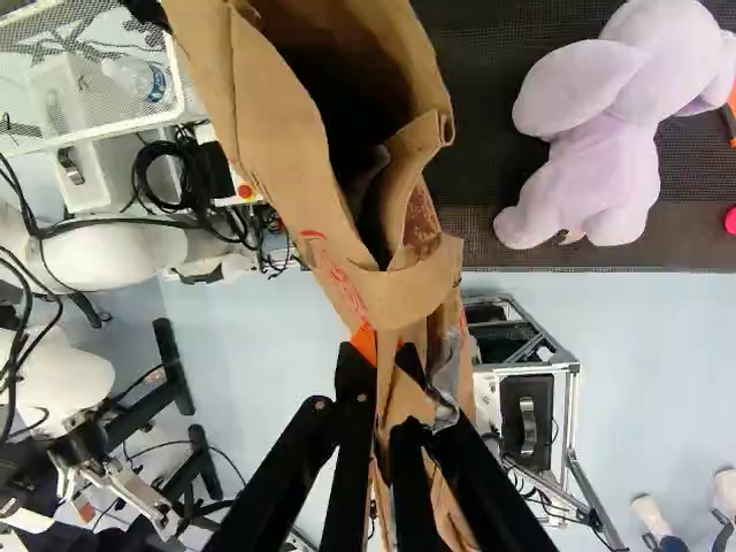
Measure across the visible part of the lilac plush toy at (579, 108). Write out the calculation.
True size ≈ 18.1 cm
Endpoints: (528, 76), (657, 158)
Size in the image = sqrt((657 - 528)^2 + (158 - 76)^2) = 153 px
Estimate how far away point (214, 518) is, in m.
1.75
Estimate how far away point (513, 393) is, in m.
0.69
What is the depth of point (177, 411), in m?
1.61
